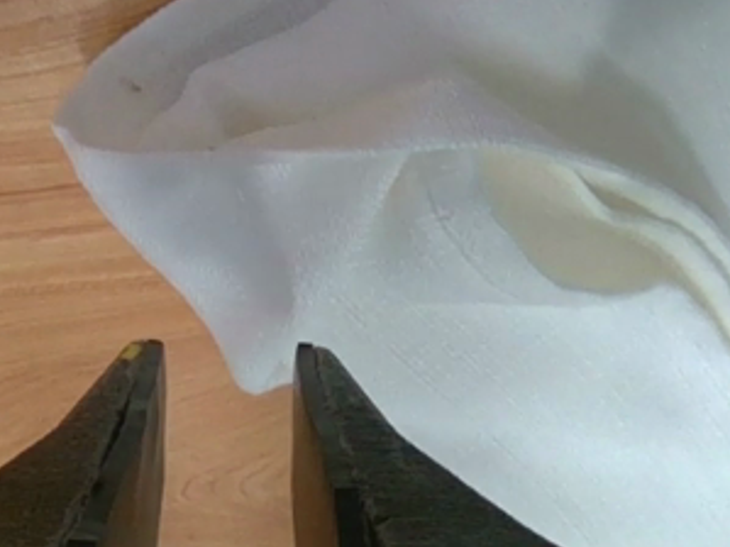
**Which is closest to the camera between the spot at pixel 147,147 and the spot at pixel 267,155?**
That would be the spot at pixel 267,155.

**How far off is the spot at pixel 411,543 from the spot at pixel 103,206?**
Around 9.9 cm, point to point.

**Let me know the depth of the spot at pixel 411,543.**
Estimated at 8.2 cm.

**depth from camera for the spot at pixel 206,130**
I'd estimate 17.8 cm.

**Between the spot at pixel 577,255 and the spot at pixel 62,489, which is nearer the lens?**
That would be the spot at pixel 62,489.

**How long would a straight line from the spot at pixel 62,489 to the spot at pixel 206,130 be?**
About 9.8 cm, straight-line.

